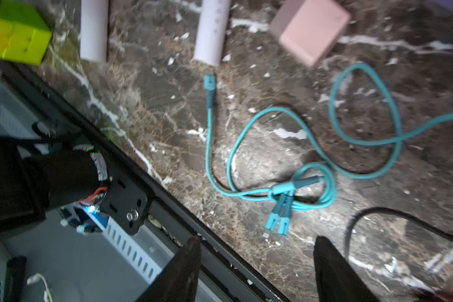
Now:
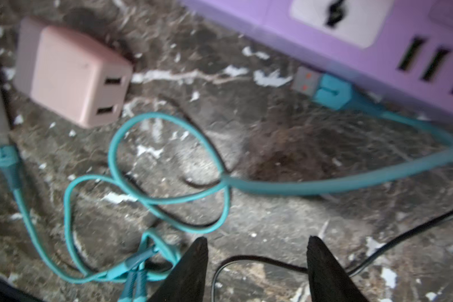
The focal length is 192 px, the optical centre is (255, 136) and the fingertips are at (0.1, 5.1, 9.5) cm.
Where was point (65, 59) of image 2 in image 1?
[322, 11]
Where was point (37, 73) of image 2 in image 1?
[295, 18]
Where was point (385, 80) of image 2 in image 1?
out of view
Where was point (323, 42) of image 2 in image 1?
out of view
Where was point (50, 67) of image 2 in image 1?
[307, 15]
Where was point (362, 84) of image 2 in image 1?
out of view
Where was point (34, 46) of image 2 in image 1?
out of view
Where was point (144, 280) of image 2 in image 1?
[290, 205]
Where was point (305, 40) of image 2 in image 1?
out of view
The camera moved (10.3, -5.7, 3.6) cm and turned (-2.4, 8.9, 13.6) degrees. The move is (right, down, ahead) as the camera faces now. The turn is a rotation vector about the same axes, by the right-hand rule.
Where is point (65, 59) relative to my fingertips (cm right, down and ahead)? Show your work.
In image 1: (322, 11)
Lens distortion: small
Corrected for the turn = (322, 11) rotated by (2.4, -8.9, -13.6) degrees = (260, -6)
Shift in x = 260 - 65 = 195 px
Pixels from centre = 260 - 255 = 5 px
Depth = (focal length * move right - pixels from centre * move ahead) / shift = (192 * 10.3 - 5 * 3.6) / 195 = (1977.6 - 18) / 195 = 1959.6 / 195 = 10.0 cm
Right of the camera: about -10.0 cm
Down from the camera: about -3.8 cm
From the fingertips = (right, down, depth) - fingertips = (-10.0, -3.8, 10.0) - (0.1, 5.1, 9.5) = (-10.1, -8.9, 0.5) cm
Between the fingers? no
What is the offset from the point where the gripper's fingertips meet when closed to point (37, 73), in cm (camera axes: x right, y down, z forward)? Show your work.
In image 1: (295, 18)
Lens distortion: small
Corrected for the turn = (295, 18) rotated by (2.4, -8.9, -13.6) degrees = (235, 5)
Shift in x = 235 - 37 = 198 px
Pixels from centre = 235 - 255 = -20 px
Depth = (focal length * move right - pixels from centre * move ahead) / shift = (192 * 10.3 - (-20) * 3.6) / 198 = (1977.6 - (-72)) / 198 = 2049.6 / 198 = 10.4 cm
Right of the camera: about -11.9 cm
Down from the camera: about -3.2 cm
From the fingertips = (right, down, depth) - fingertips = (-11.9, -3.2, 10.4) - (0.1, 5.1, 9.5) = (-12.0, -8.3, 0.9) cm
Between the fingers? no
